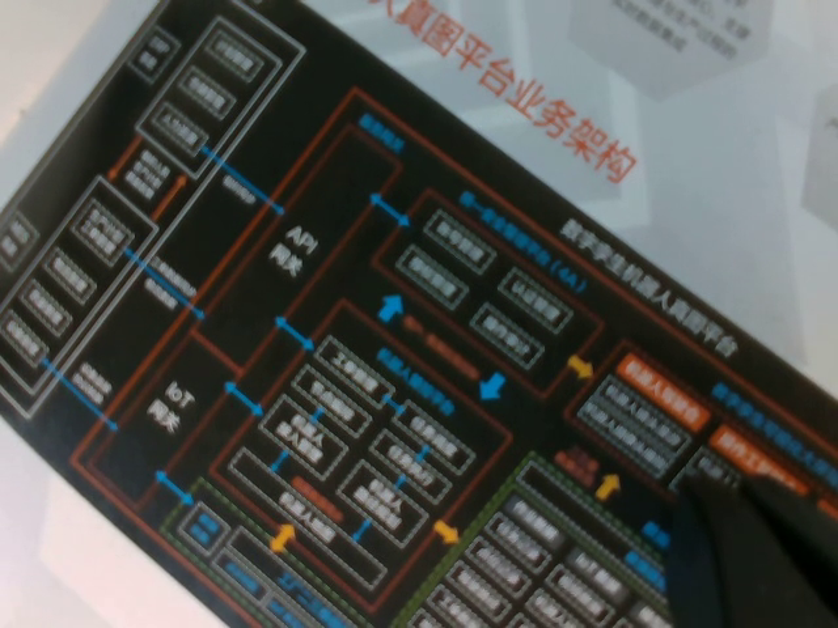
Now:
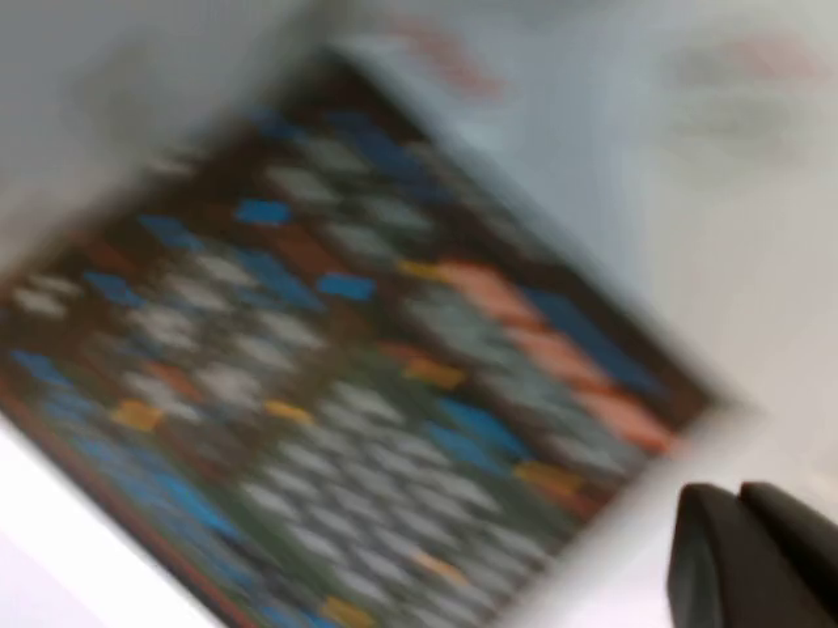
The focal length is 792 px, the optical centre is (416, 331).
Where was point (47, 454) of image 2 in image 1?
[208, 596]
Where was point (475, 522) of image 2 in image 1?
out of view
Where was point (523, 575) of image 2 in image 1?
out of view
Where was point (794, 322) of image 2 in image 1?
out of view
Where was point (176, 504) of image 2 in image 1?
out of view
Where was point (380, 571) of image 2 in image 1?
out of view
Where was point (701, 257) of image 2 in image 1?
out of view
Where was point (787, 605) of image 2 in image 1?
on the gripper
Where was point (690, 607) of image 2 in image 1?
on the gripper
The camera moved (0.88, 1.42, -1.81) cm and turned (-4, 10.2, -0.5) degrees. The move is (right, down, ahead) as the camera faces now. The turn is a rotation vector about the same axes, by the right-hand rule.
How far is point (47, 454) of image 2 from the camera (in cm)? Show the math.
In image 1: (208, 596)
Lens distortion: small
Without the rotation = (208, 596) rotated by (4, -10.2, 0.5) degrees = (52, 548)
Disparity in y = 548 - 454 = 94 px
Pixels from centre = 548 - 331 = 217 px
Depth = (focal length · move down - pixels from centre · move ahead) / disparity = (792 · 1.42 - 217 · (-1.81)) / 94 = (1124.64 - (-392.77)) / 94 = 1517.41 / 94 = 16.1 cm
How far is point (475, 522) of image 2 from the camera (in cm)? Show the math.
In image 1: out of view, so can't triangulate
Estimated depth ≈ 15.9 cm
